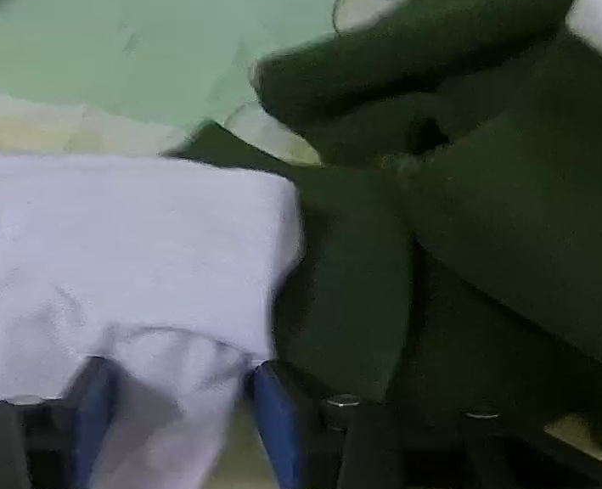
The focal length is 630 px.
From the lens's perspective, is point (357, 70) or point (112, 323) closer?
point (112, 323)

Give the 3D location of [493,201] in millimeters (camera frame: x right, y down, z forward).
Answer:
(52, -11, 165)

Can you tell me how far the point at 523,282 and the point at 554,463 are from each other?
0.094 m

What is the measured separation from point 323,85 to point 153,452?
159mm

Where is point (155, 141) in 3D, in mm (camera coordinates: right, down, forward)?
(-58, -42, 250)

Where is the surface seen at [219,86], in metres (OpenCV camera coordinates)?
(-0.036, -0.071, 0.276)

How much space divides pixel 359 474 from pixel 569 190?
11.5 cm

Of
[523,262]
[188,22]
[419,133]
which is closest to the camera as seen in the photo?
[523,262]

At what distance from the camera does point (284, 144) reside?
25.3cm

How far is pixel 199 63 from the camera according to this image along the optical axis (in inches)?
11.24

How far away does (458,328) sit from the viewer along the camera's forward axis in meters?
0.180

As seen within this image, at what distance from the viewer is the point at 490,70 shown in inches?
7.51

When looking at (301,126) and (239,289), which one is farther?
(301,126)

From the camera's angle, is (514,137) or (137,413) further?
(514,137)

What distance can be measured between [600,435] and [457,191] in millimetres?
96

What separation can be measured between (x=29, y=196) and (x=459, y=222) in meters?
0.124

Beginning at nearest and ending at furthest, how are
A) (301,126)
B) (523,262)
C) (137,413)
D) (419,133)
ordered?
(137,413), (523,262), (419,133), (301,126)

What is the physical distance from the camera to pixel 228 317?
0.434ft

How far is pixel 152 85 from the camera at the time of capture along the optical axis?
0.272 metres

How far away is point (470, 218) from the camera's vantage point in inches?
6.63

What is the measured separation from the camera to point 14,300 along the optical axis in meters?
0.142

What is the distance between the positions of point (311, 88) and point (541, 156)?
4.19 inches

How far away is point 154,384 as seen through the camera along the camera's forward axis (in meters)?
0.129
